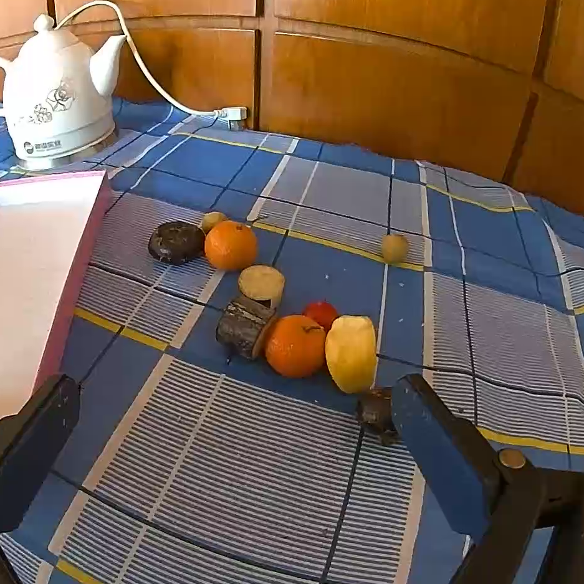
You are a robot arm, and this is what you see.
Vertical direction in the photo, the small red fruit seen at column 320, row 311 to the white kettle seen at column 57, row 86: up.
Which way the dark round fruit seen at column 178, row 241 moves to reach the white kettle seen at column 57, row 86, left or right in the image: left.
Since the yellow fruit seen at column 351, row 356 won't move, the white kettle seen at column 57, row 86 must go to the right in the image to meet it.
